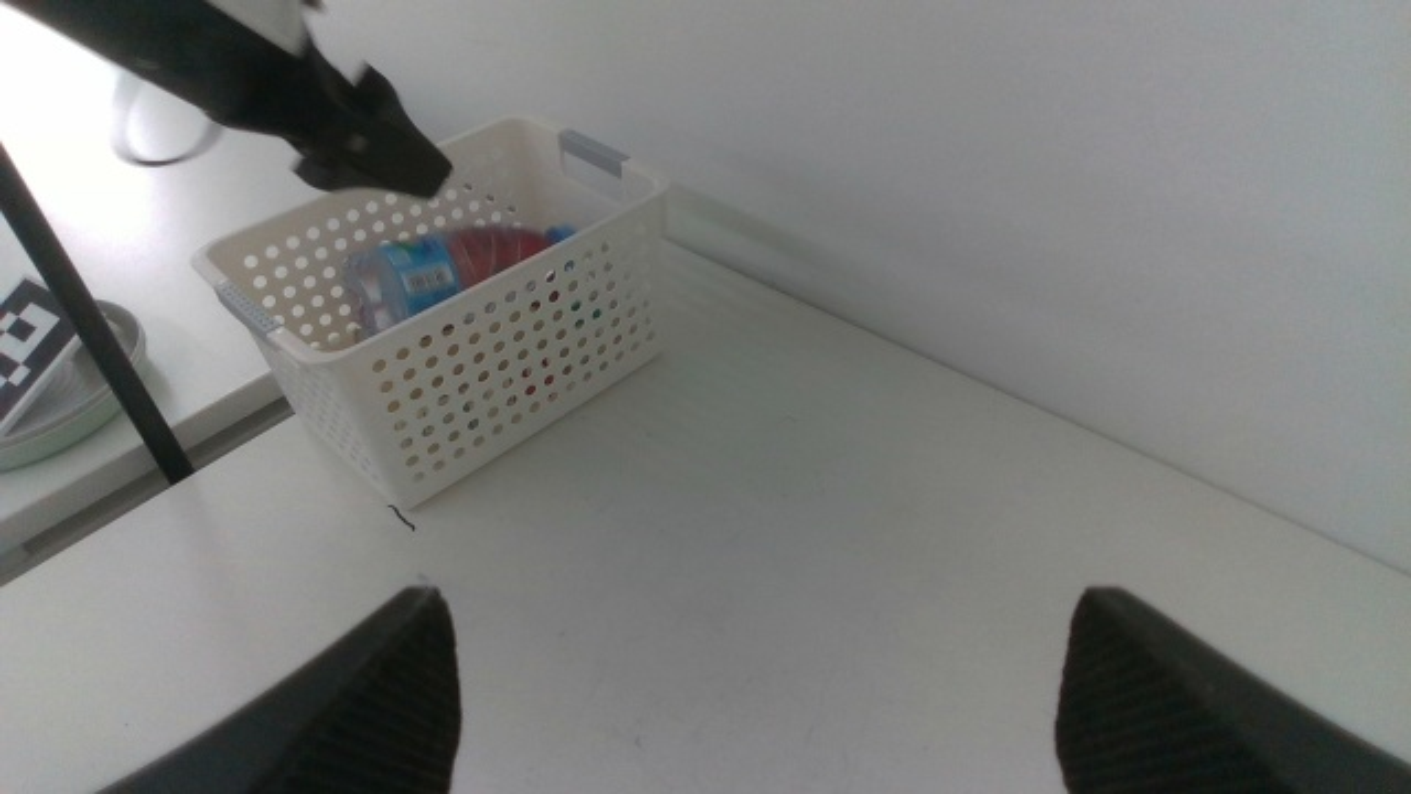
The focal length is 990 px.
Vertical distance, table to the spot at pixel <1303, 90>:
25 centimetres
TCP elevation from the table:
36 centimetres
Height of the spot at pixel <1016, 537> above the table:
0 centimetres
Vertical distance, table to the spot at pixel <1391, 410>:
10 centimetres
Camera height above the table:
47 centimetres
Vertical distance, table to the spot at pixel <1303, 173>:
21 centimetres
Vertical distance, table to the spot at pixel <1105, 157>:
19 centimetres
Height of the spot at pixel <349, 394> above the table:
12 centimetres
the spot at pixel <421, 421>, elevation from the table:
7 centimetres
